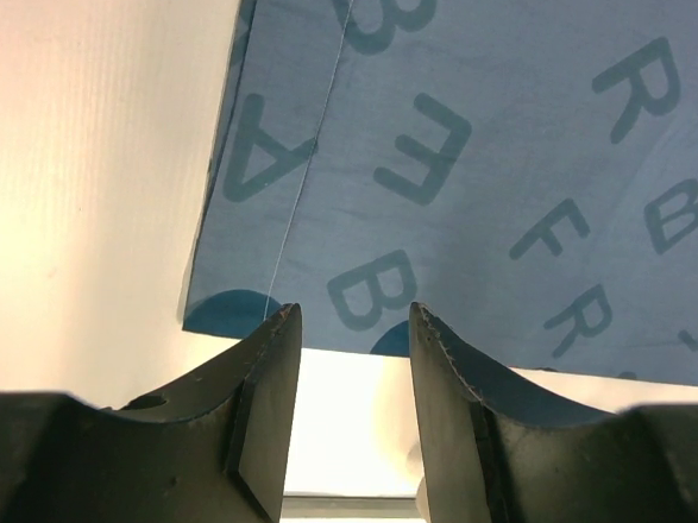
The estimated depth of the point at [579, 254] from the camera is 34.0 centimetres.
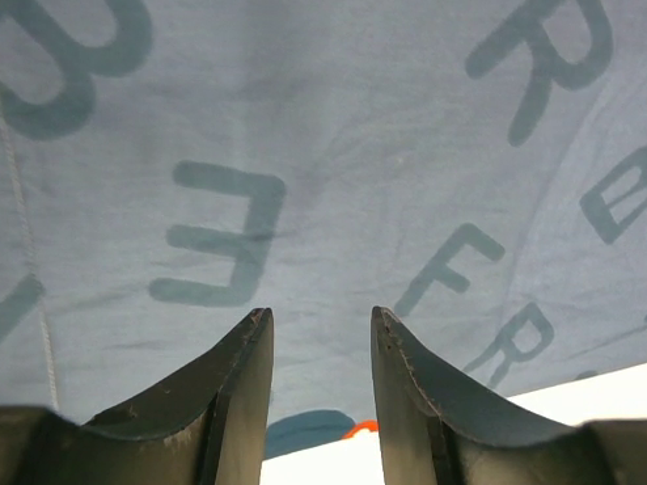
The estimated depth of the point at [20, 277] from the camera is 17.9 centimetres.
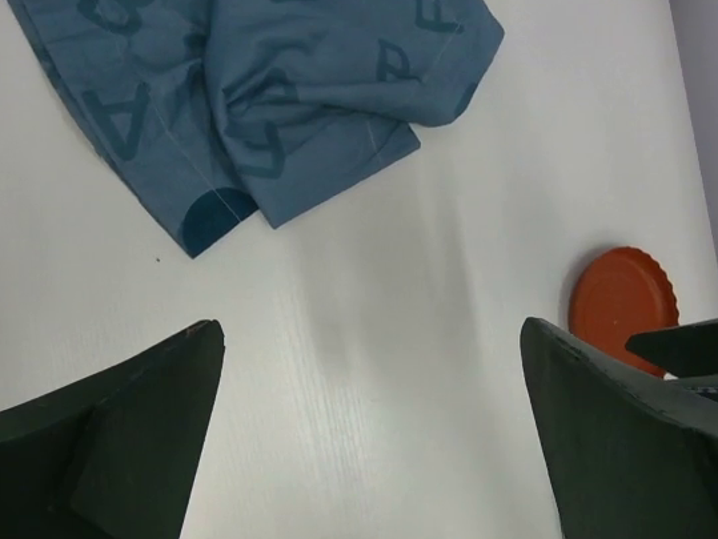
The estimated depth of the point at [279, 184] from the camera is 44.2 centimetres.
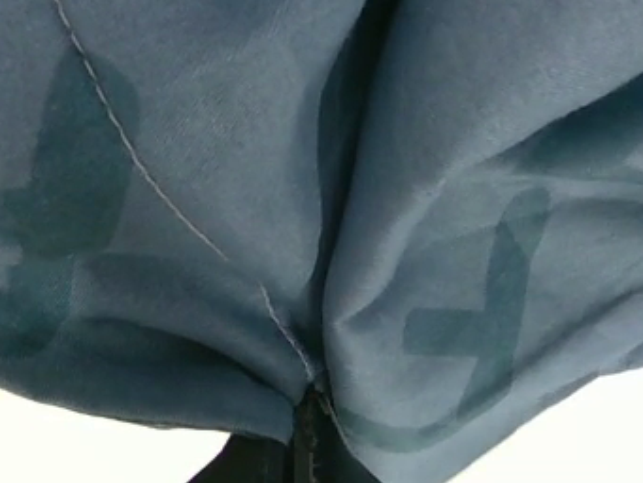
The estimated depth of the point at [115, 200] from the camera is 10.3 centimetres.
